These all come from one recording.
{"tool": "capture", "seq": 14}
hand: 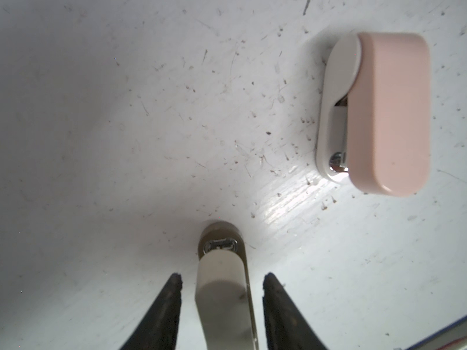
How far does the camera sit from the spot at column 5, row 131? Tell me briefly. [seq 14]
About 102 millimetres.

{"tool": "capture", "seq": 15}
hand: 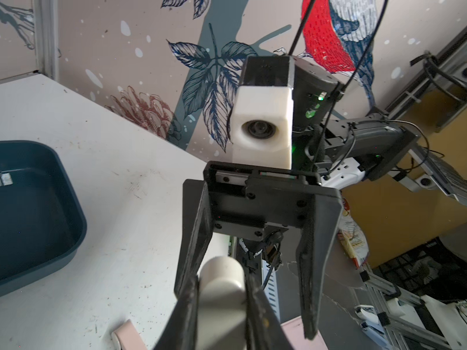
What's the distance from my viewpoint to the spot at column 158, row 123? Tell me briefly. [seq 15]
697 millimetres, roughly.

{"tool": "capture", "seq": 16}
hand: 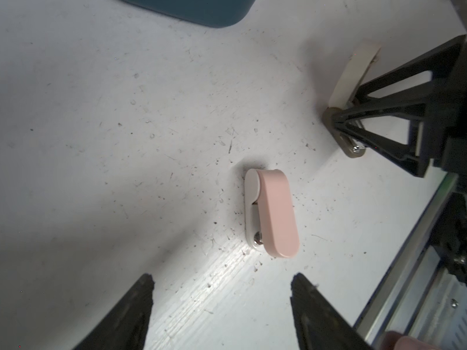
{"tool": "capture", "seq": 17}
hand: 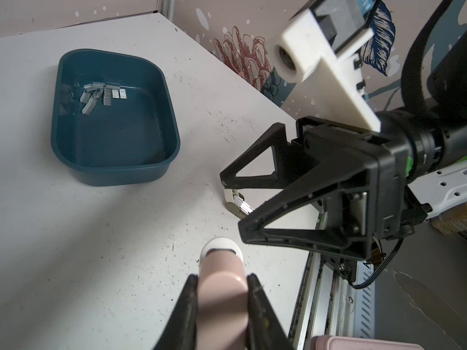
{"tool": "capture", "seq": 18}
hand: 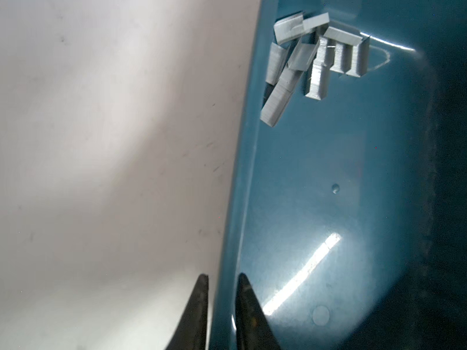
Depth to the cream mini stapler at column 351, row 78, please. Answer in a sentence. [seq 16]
It's roughly 175 millimetres from the lens.

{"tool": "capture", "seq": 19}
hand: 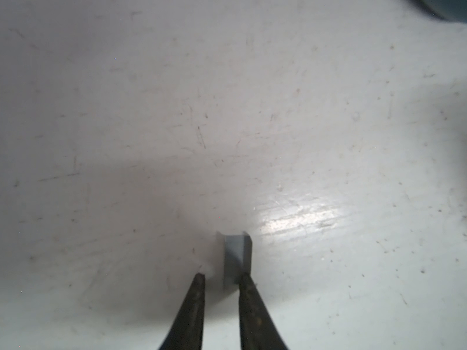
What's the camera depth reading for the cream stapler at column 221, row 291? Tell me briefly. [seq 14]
About 79 millimetres.

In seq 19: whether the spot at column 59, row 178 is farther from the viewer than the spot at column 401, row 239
No

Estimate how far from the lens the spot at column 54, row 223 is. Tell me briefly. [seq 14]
Close to 113 millimetres.

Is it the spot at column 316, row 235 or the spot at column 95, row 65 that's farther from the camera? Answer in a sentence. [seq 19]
The spot at column 316, row 235 is further.

